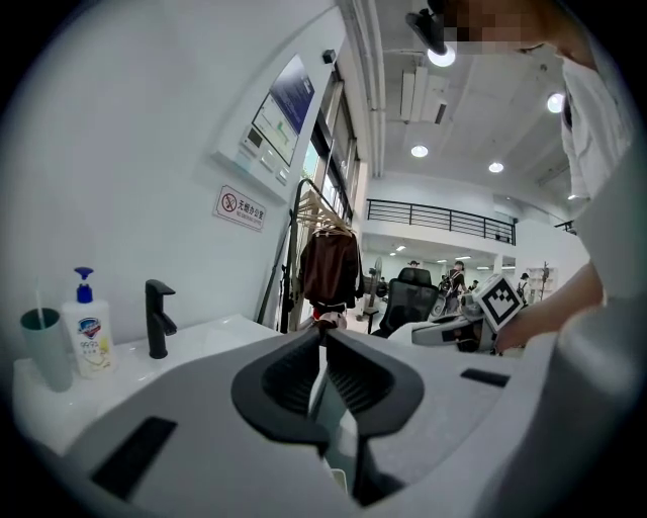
Query: The spot at (401,232) and the spot at (339,268): distance (centimeters)? No need to be exact.
Result: It's about 439 centimetres.
Query: How far does the camera sit from the spot at (333,262) (centimeters)? No need to be exact.
Result: Close to 136 centimetres.
Query: With the spot at (195,185) as zero, what's the depth of the spot at (327,193) (centimeters)? No need to be exact.
Result: It's 190 centimetres deeper.
Query: Estimate how far from the lens the spot at (339,268) is. Give it in centimeters. No need to be exact.
Result: Maybe 130 centimetres.
Query: Give me the depth of the spot at (401,232). Give it in centimeters. No need to be exact.
Result: 473 centimetres or so.
Query: Compute the depth of the spot at (321,197) in camera coordinates. Give it in centimeters. No need to be exact.
Result: Depth: 109 centimetres.
